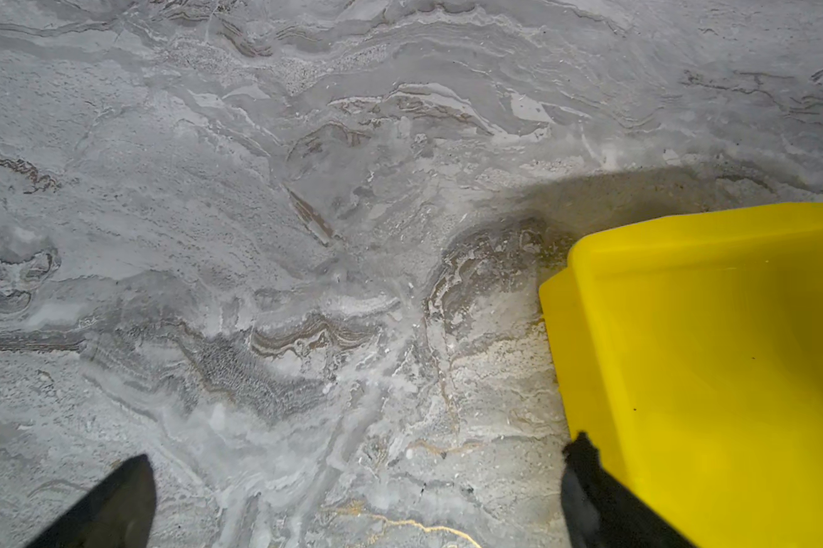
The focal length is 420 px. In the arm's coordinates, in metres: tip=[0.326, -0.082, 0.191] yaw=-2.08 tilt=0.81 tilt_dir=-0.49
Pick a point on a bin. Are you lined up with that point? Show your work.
Bin: at (745, 227)
Spot straight below the gripper: (370, 438)
Error right in the picture ≈ 0.201 m
Error up in the picture ≈ 0.102 m
Picture right, in the arm's axes = (cos(yaw), sin(yaw)) = (cos(-2.08), sin(-2.08)) = (-0.487, -0.873)
Picture up, in the arm's axes = (-sin(yaw), cos(yaw)) = (0.873, -0.487)
Move = error right × picture right + error up × picture up = 0.201 × (-0.487, -0.873) + 0.102 × (0.873, -0.487) = (-0.009, -0.225) m
Goal = tip + move = (0.326, -0.082) + (-0.009, -0.225) = (0.317, -0.307) m
Distance to move = √((-0.009)² + (-0.225)²) = 0.225 m
Lined up (within 0.02 m)? 0.225 ≥ 0.02, so no
